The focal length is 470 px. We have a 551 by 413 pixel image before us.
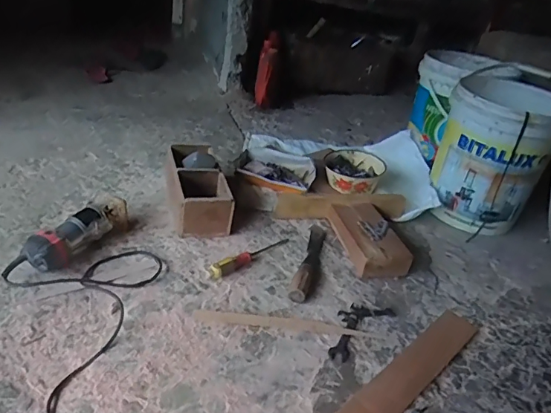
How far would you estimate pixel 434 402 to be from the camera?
809mm

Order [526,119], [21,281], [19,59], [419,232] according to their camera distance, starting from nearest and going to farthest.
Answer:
[21,281] < [526,119] < [419,232] < [19,59]

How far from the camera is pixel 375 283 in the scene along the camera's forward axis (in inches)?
41.48

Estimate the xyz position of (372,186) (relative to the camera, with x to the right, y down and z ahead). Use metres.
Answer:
(0.284, -0.057, 1.368)

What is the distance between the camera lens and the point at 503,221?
1.300 metres

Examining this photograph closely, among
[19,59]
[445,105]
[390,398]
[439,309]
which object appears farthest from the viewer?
[19,59]

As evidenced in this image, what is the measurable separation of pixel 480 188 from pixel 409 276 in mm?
354

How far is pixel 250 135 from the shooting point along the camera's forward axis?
1600 mm

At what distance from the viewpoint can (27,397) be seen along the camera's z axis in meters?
0.734

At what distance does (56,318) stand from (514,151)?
1090 millimetres

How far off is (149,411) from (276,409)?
0.200m

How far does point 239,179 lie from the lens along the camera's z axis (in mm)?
1315

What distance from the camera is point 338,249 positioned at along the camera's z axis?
114.2 cm

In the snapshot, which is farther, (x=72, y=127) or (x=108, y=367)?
(x=72, y=127)

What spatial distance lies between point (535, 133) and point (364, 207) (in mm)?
441

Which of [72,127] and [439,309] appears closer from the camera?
[439,309]

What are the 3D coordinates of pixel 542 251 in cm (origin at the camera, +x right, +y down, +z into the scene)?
(74.7, 12.6, 131.2)

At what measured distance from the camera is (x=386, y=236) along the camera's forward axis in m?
1.115

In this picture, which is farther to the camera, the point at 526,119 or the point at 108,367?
the point at 526,119

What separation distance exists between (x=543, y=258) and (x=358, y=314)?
67.2cm

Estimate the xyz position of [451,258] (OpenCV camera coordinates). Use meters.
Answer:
(0.455, 0.133, 1.211)

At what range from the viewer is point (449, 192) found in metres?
1.306

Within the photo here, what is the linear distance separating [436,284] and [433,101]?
0.626 meters
